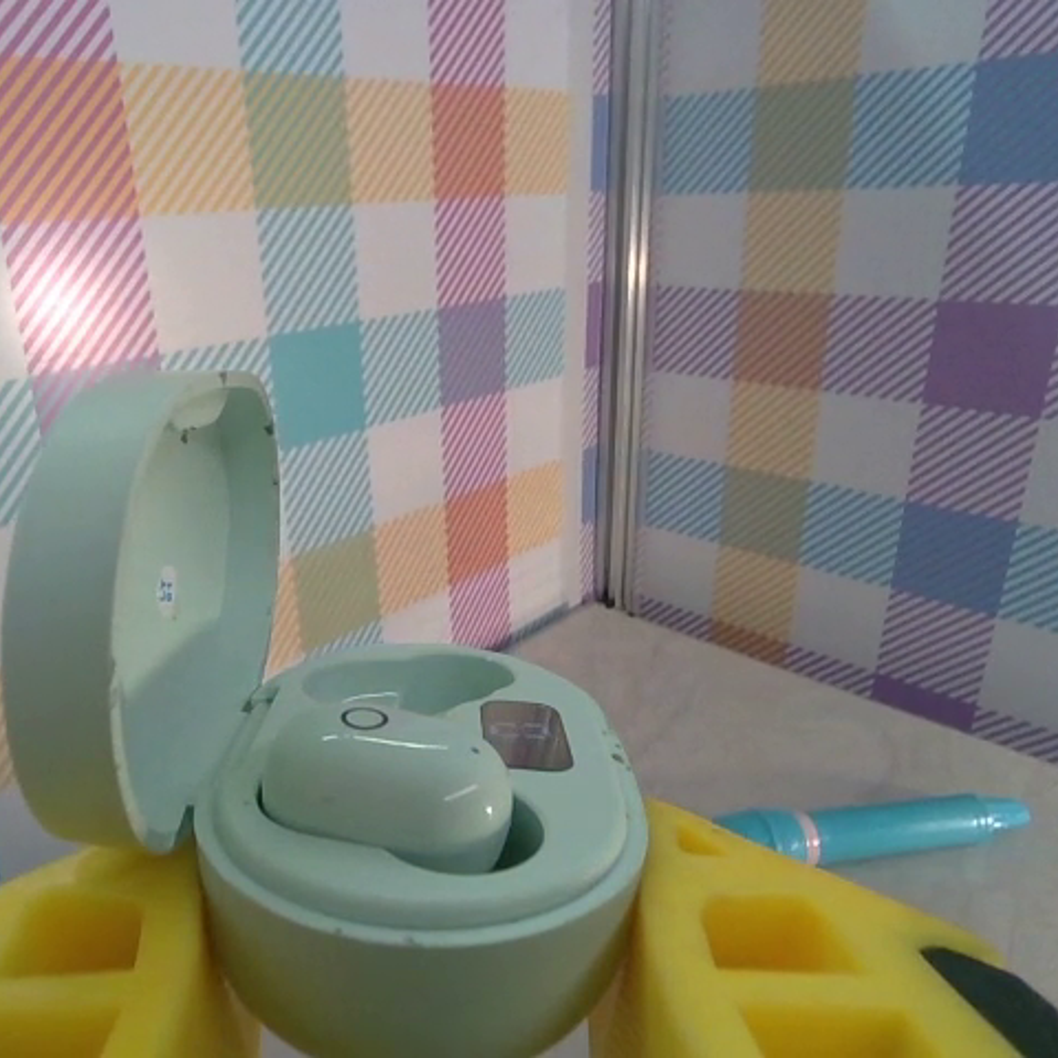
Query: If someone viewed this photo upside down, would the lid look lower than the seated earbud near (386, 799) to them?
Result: yes
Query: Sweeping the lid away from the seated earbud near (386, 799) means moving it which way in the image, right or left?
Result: left
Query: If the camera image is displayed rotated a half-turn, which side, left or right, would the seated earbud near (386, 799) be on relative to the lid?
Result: left
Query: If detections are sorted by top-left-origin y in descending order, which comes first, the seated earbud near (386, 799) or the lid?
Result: the seated earbud
